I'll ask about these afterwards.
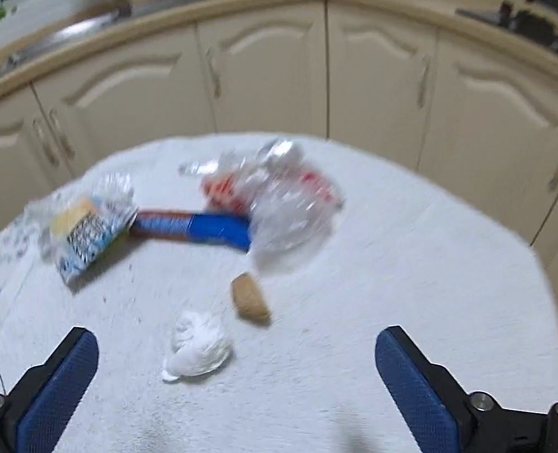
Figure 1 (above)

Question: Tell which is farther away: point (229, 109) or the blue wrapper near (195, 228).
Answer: point (229, 109)

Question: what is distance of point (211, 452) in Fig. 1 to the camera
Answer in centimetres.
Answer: 15.6 cm

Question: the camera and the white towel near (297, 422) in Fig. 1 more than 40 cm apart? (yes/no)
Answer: no

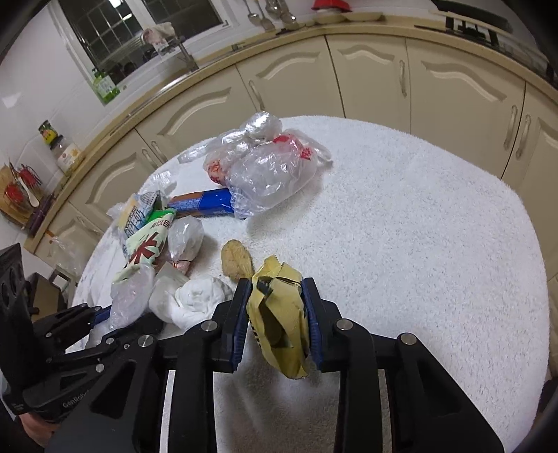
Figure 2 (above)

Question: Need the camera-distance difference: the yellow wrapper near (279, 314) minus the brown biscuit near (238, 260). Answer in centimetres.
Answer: -4.8 cm

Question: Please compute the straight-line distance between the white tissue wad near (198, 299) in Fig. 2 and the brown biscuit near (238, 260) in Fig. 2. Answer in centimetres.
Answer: 3.6 cm

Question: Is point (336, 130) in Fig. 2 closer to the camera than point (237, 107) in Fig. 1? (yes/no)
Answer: yes

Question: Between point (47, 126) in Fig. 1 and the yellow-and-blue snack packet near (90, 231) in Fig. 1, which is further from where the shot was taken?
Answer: point (47, 126) in Fig. 1

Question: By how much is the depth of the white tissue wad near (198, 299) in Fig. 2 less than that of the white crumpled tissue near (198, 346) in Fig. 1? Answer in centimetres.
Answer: 5.2 cm

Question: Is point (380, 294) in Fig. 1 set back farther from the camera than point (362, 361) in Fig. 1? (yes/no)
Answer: yes

